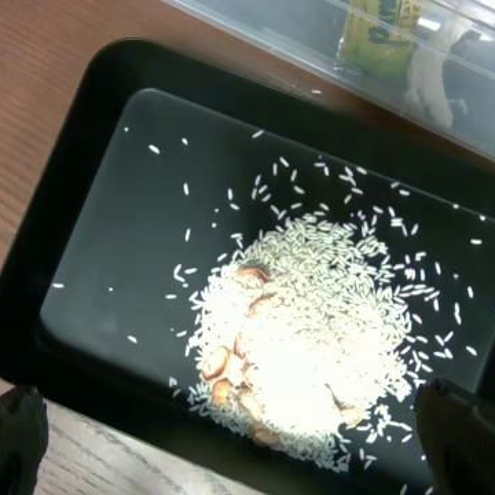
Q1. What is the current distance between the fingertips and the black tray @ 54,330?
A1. Close to 19.4 cm.

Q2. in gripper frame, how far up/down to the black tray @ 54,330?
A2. Move the gripper 8.6 cm down.

